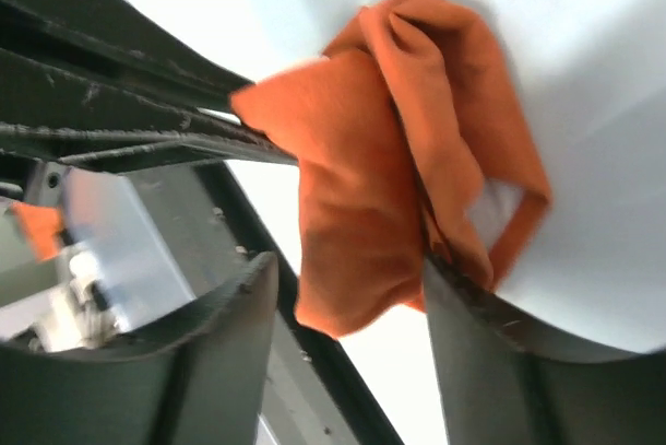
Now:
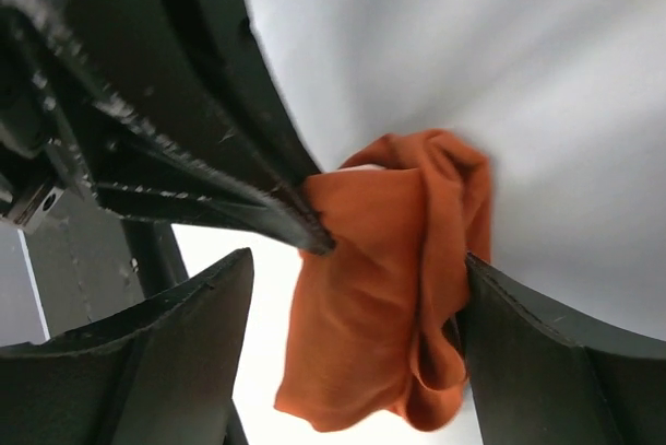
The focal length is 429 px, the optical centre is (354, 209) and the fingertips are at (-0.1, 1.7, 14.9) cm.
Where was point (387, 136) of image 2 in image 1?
[360, 12]
